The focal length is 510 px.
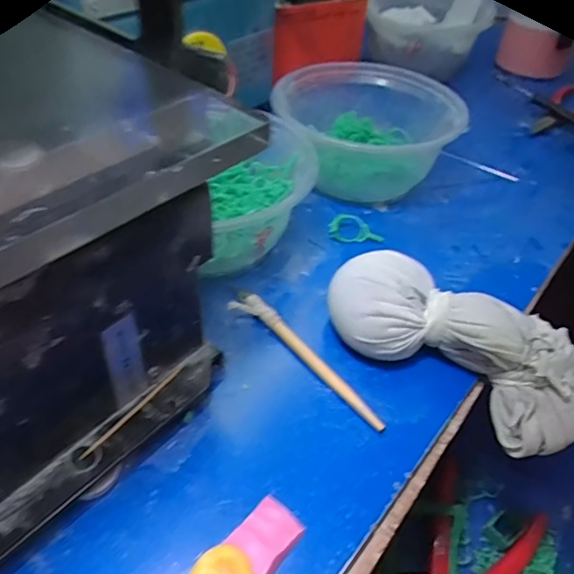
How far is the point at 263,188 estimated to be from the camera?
30.1 centimetres

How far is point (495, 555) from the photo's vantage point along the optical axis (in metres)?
0.342

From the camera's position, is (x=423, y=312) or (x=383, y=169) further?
(x=383, y=169)

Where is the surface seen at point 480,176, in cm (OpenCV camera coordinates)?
(15.8, -9.0, 41.6)

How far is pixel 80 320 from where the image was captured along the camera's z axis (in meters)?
0.172

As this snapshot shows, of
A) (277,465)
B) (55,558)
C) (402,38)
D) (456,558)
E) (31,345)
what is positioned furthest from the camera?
(402,38)

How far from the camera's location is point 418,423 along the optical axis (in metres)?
0.248

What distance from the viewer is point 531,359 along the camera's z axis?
244 mm

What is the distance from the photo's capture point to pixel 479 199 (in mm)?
390

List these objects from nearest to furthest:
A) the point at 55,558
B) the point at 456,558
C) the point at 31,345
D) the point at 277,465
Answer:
the point at 31,345
the point at 55,558
the point at 277,465
the point at 456,558

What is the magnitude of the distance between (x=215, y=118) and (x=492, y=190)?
1.035ft

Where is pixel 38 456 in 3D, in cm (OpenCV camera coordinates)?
(-9.8, 6.6, 20.0)

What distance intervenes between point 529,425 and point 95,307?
0.208 metres

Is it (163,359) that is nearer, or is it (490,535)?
(163,359)

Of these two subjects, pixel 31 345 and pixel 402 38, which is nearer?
pixel 31 345

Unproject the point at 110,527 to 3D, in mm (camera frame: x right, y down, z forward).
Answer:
(-71, 97, 206)

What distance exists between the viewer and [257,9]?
0.386 metres

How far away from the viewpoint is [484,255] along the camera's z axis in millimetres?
340

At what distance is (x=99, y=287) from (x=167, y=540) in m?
0.107

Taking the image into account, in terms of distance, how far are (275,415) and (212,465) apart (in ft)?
0.124

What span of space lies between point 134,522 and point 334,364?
0.120 metres

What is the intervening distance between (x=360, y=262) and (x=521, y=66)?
44.8cm

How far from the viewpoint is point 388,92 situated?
1.352 ft
